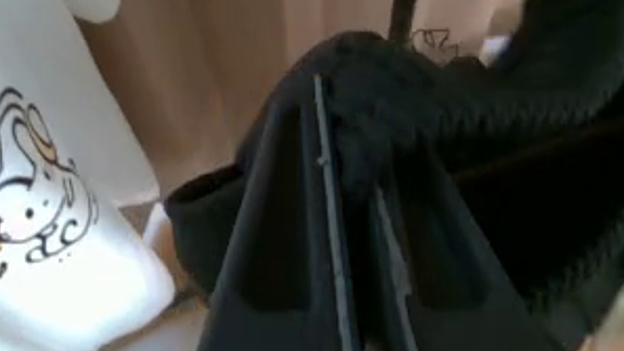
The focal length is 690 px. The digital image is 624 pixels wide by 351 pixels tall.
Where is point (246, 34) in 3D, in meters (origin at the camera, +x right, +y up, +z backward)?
(-0.092, 0.201, -0.963)

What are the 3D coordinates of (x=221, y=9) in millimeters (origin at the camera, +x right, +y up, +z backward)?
(-121, 225, -912)

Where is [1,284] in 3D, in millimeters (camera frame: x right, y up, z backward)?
(-258, -91, -564)

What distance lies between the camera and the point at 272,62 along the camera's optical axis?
1027mm

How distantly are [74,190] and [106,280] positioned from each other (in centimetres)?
15.7

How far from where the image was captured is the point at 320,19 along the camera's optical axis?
108.5 centimetres

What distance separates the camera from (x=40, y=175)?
0.537 meters

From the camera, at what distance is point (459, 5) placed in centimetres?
116.9

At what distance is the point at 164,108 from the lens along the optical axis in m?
0.886

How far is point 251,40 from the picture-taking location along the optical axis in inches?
38.57

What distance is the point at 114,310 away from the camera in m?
0.799

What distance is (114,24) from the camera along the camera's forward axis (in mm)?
701

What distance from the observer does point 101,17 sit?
664 mm
